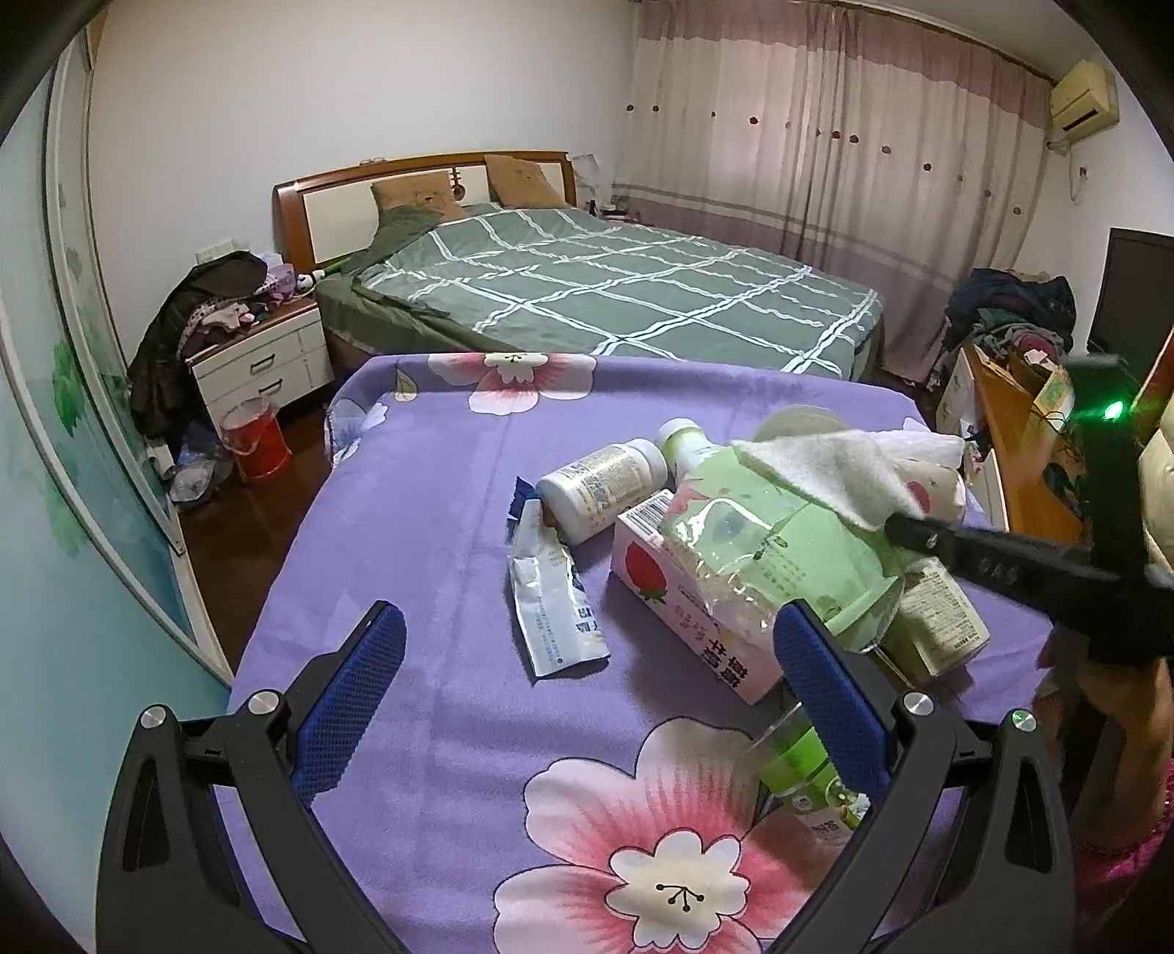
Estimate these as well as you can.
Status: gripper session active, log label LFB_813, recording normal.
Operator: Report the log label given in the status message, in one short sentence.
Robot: The log label is LFB_813.
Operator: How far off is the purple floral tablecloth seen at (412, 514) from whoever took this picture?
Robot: about 30.7 centimeters
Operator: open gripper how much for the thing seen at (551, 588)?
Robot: about 3.9 centimeters
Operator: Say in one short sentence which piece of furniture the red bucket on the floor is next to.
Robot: The red bucket is next to the white nightstand with drawers.
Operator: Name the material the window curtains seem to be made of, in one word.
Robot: Fabric
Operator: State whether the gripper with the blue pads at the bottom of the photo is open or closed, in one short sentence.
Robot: The gripper is open.
